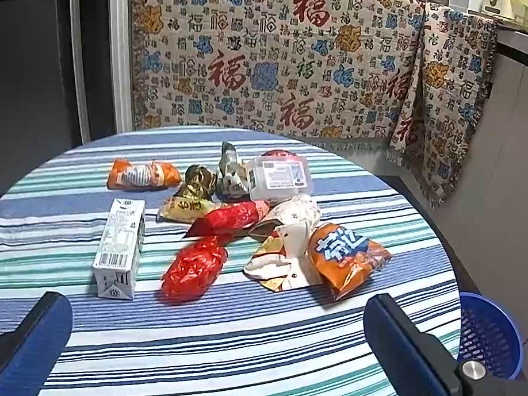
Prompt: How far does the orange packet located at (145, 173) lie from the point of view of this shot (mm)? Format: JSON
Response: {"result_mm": 512}

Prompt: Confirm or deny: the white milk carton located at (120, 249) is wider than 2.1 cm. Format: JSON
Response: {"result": true}

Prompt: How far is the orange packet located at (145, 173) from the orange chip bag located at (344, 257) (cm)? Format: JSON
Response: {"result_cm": 30}

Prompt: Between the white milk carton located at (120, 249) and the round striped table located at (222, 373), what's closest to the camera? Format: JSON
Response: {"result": "round striped table"}

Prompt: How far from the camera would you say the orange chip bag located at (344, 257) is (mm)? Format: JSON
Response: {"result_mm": 360}

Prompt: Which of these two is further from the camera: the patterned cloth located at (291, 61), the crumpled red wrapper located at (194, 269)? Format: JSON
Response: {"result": "patterned cloth"}

